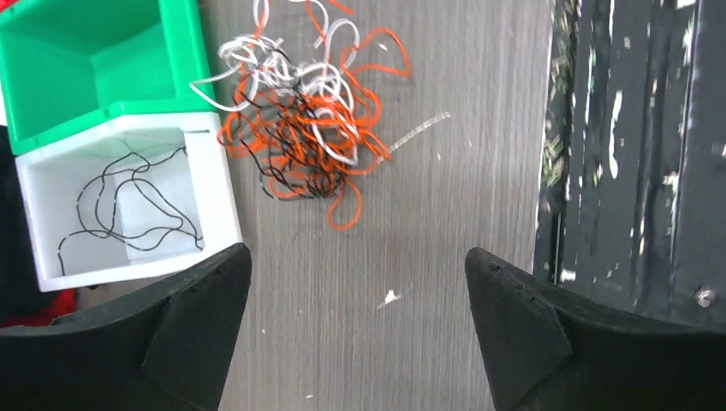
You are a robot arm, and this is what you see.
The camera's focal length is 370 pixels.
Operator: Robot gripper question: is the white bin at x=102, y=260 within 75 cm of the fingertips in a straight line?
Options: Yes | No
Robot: Yes
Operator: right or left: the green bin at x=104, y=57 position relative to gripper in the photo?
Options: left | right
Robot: left
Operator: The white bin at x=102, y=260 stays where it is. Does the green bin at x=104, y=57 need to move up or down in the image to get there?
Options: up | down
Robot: down
